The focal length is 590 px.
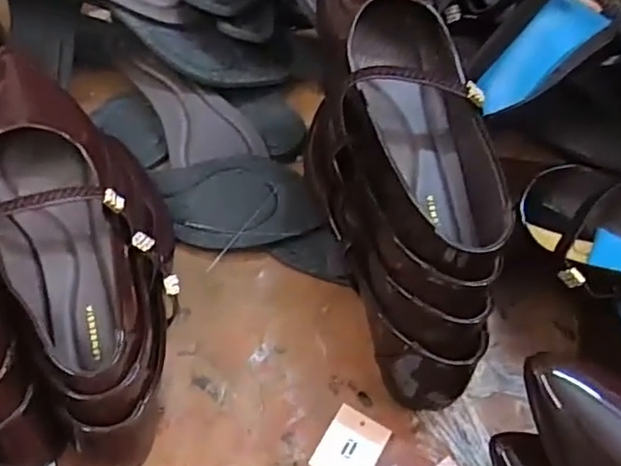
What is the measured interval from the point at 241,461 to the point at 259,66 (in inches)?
13.63

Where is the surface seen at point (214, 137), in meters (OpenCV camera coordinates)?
(-0.086, -0.084, 0.524)

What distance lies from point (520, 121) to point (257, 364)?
324 millimetres

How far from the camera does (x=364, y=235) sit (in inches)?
16.17

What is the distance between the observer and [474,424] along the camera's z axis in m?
0.427

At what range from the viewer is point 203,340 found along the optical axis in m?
0.445

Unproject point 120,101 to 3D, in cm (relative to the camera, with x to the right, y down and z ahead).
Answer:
(-17.1, -11.8, 52.3)

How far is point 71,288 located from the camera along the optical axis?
38.2 centimetres

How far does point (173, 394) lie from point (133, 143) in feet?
0.780

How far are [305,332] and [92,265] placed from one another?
16.8cm

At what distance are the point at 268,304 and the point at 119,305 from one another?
13.6cm

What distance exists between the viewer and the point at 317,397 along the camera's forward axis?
0.431 metres

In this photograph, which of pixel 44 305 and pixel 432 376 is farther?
pixel 432 376

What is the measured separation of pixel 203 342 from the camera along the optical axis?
44.4 centimetres

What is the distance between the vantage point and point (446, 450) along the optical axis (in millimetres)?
420

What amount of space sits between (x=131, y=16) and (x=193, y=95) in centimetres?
8.3

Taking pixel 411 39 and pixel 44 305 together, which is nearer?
pixel 44 305

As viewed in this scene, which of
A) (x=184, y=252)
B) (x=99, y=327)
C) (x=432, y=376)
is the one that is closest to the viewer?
(x=99, y=327)

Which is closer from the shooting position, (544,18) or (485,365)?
(485,365)

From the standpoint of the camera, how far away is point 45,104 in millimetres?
429

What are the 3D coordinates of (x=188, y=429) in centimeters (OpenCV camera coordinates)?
(-8.8, 14.0, 40.9)

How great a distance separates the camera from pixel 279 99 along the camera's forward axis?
1.808ft

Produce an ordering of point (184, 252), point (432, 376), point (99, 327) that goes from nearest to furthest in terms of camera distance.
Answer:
point (99, 327), point (432, 376), point (184, 252)
